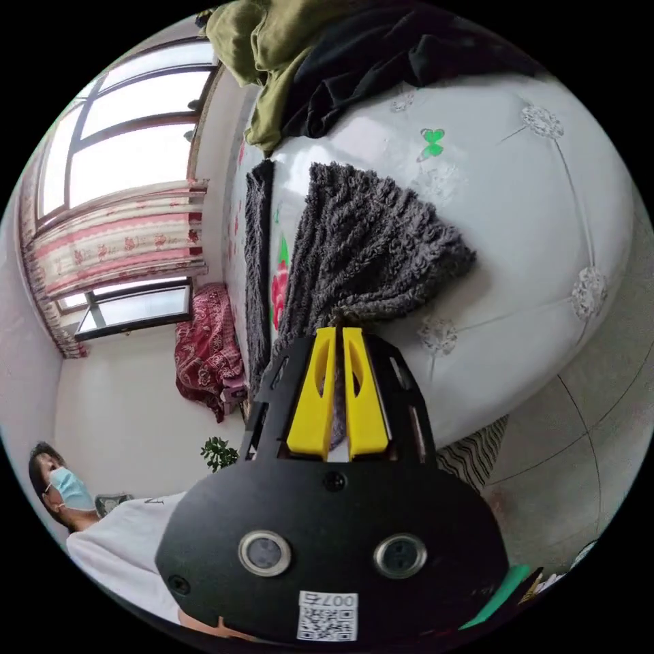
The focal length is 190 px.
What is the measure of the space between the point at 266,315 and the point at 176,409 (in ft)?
6.173

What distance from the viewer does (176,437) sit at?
137.1 cm

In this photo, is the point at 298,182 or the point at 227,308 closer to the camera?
the point at 298,182

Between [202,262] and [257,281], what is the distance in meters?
1.692

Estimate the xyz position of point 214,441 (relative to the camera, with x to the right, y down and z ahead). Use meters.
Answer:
(-0.807, 0.768, 1.083)

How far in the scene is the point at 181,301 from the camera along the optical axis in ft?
6.006

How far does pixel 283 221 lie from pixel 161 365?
235.1 cm

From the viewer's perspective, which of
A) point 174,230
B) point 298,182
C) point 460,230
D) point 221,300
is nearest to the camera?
point 460,230

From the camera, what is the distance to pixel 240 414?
5.731 feet

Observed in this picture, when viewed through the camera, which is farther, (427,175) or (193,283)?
(193,283)

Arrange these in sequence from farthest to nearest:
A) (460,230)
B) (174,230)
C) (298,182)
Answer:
(174,230), (298,182), (460,230)

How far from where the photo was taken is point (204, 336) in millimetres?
1636

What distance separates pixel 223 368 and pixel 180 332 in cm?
74.4

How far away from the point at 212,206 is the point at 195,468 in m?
2.518

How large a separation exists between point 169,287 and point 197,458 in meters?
1.940

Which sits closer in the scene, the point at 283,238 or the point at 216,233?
the point at 283,238

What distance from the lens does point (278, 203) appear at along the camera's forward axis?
43.3 cm

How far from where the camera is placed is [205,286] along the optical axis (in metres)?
1.978

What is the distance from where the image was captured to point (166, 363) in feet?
5.764

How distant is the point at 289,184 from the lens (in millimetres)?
375

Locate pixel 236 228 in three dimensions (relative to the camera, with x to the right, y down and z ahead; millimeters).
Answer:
(-620, -707, 1095)

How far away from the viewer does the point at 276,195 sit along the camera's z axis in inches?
17.34

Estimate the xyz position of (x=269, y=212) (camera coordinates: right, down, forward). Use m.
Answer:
(-0.175, -0.358, 0.488)
